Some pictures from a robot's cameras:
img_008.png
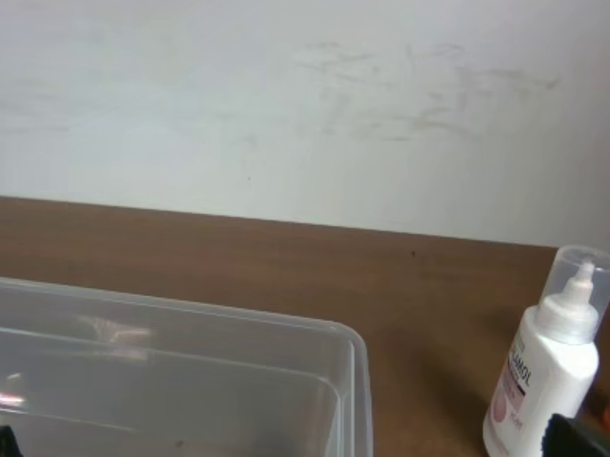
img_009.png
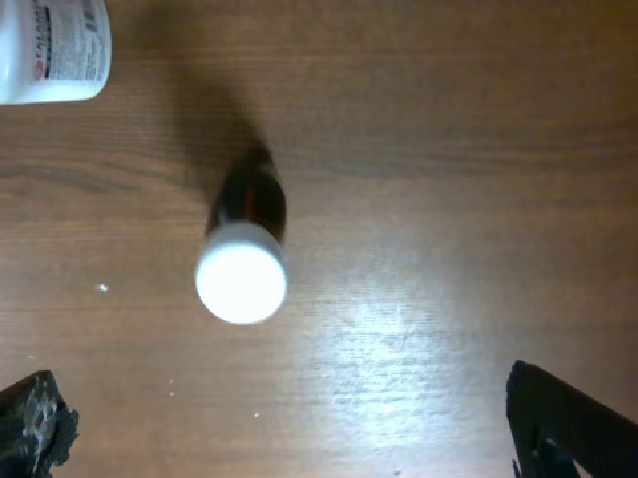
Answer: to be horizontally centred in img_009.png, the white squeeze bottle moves right.
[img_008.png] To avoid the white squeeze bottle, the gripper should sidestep left.
